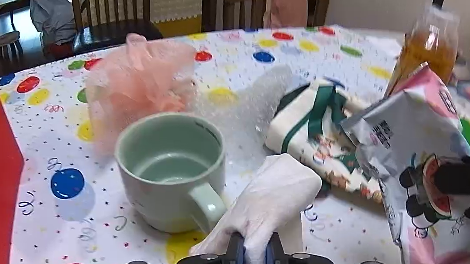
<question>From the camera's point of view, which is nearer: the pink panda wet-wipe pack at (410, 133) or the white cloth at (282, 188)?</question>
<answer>the white cloth</answer>
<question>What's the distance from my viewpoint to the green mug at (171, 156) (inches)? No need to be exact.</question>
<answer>11 in</answer>
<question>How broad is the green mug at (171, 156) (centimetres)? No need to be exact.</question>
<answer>8 cm</answer>
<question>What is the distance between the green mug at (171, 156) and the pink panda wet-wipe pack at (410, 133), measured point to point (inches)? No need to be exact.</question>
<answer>8 in</answer>
